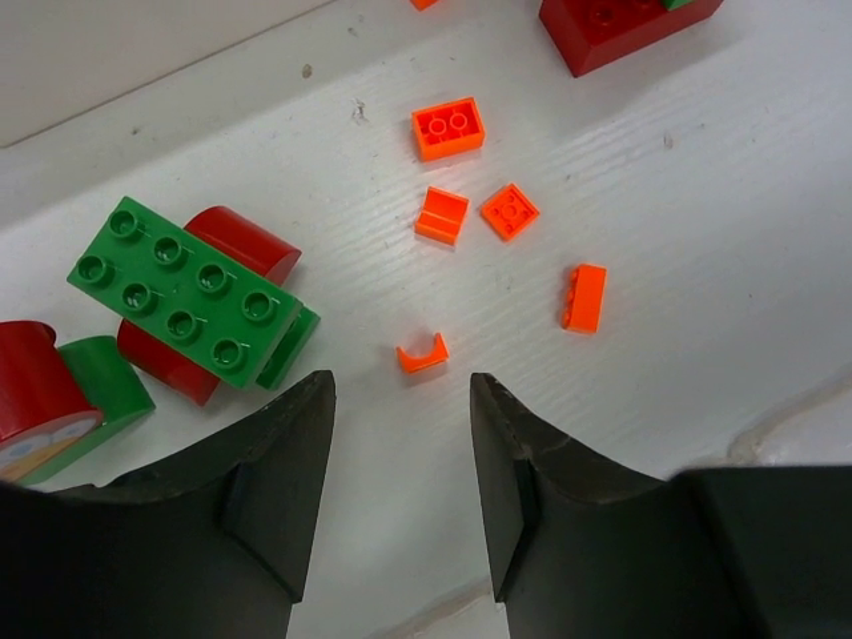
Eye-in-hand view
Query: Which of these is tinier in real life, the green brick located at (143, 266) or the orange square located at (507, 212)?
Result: The orange square.
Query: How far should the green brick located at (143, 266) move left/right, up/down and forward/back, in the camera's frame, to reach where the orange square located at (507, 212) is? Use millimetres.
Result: 114 millimeters to the right, 25 millimeters up and 42 millimeters forward.
